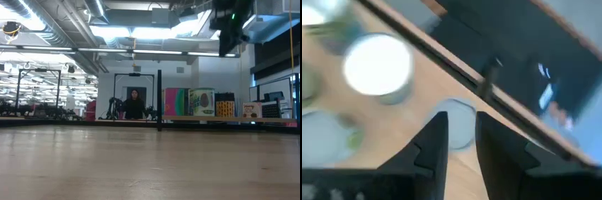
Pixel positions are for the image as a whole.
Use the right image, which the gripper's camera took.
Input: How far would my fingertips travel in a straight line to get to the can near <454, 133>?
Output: Roughly 16.5 cm.
